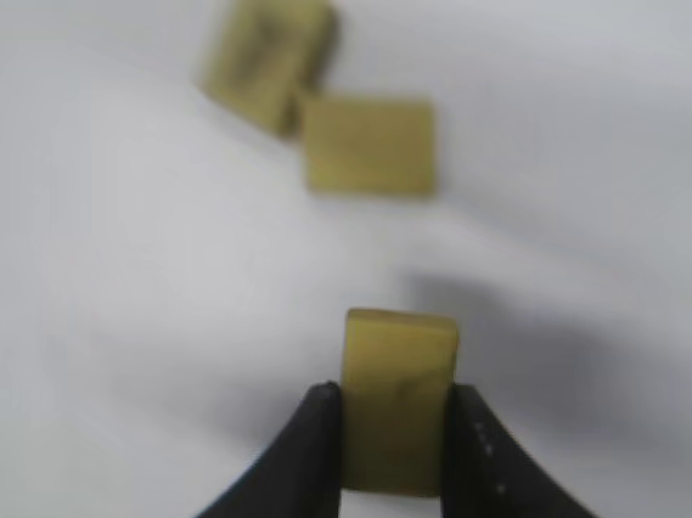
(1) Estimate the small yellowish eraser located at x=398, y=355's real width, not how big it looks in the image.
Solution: 0.8 in
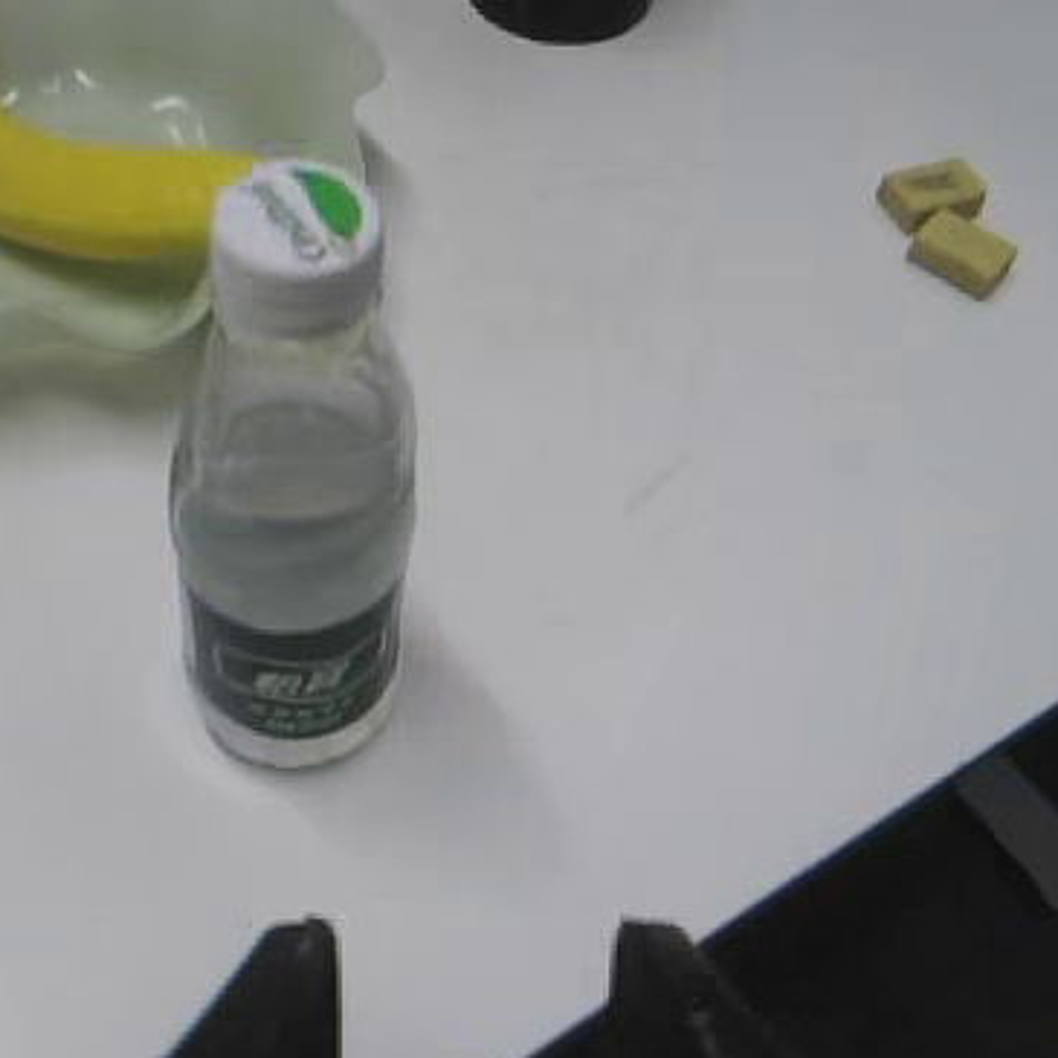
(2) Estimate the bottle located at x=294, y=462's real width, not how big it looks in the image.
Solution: 1.9 in
